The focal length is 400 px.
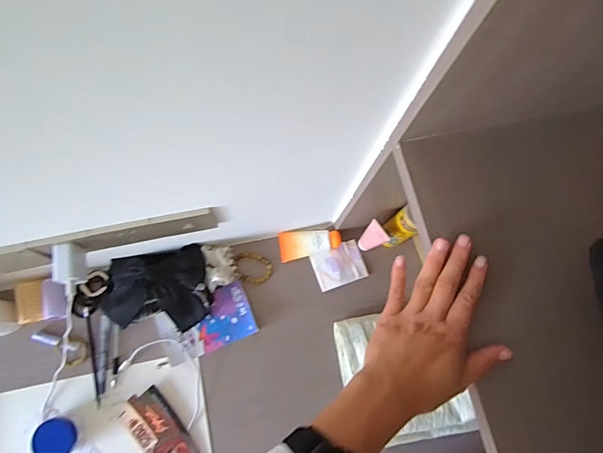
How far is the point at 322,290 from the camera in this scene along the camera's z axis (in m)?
0.769

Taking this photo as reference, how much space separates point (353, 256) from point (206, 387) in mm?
361

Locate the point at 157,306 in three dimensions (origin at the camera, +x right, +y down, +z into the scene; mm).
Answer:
(-259, 145, 706)

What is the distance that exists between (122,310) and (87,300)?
0.252 feet

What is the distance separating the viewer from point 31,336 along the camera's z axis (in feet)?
2.232

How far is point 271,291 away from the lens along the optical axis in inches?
30.02

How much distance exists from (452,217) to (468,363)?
0.449 ft

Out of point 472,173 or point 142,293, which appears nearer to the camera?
point 472,173

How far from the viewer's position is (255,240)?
770 millimetres

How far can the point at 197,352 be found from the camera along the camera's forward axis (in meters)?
0.706

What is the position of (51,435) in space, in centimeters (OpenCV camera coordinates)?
(-39.9, 33.4, 62.5)

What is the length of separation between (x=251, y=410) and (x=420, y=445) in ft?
0.971

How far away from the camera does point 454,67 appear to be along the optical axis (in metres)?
0.298

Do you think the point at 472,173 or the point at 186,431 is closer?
the point at 472,173

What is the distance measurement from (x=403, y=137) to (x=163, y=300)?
507 mm

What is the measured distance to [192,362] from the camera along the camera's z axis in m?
0.702

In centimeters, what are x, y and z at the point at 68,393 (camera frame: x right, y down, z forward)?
(-40.5, 28.9, 67.7)

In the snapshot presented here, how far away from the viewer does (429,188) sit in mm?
407

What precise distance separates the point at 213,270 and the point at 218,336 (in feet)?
0.394

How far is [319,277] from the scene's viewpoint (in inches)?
30.27

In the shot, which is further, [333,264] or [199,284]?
[333,264]
